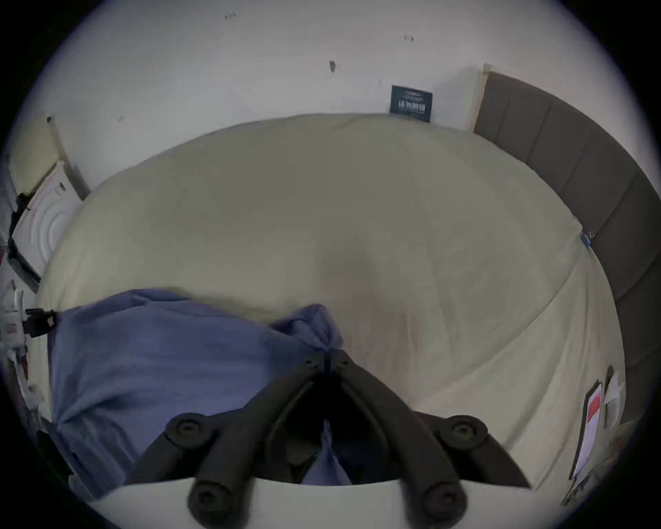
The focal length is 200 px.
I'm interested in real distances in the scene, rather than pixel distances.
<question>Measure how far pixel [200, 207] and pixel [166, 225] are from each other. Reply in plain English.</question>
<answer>approx 2.6 inches</answer>
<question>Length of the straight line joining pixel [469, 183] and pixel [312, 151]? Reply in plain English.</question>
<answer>It comes to 11.3 inches.</answer>
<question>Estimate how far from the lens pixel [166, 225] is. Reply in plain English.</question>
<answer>Around 8.8 inches.</answer>
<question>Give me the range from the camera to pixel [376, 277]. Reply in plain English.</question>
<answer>6.7 inches.</answer>
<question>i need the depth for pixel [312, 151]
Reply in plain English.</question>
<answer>It's about 12.8 inches away.</answer>
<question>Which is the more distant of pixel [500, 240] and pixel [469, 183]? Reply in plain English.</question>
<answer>I think pixel [469, 183].</answer>
